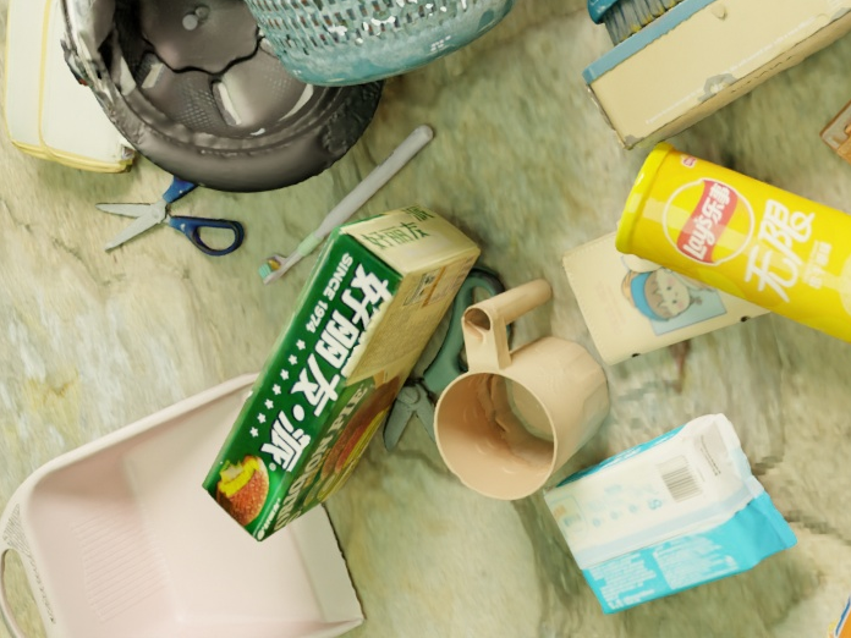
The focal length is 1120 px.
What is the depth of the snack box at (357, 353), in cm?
78.7
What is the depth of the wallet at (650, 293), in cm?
71.9
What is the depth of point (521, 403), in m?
0.695
